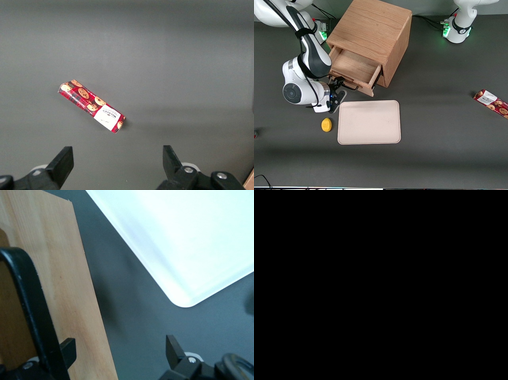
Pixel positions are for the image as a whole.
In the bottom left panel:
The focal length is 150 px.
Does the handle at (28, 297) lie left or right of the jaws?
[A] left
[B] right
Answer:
A
